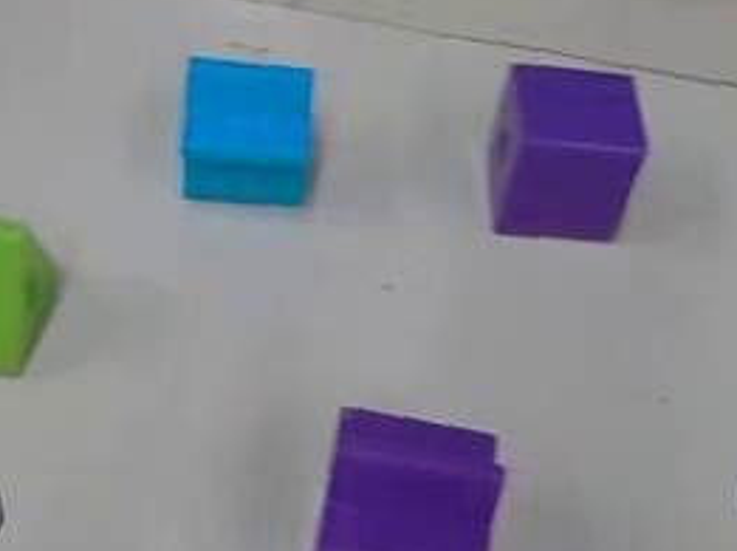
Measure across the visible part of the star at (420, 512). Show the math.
True size ≈ 2.8 cm
Edge pixels: (326, 495), (490, 526)
Size in pixels = √((490 - 326)² + (526 - 495)²) = 167 px
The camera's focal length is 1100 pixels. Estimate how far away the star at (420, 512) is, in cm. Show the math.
Depth = focal length × true size / size in pixels = 1100 × 2.8 / 167 = 18.4 cm
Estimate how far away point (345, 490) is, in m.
0.188
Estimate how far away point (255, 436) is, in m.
0.221
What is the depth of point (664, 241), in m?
0.262
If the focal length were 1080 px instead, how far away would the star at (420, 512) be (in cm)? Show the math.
Depth = focal length × true size / size in pixels = 1080 × 2.8 / 167 = 18.1 cm
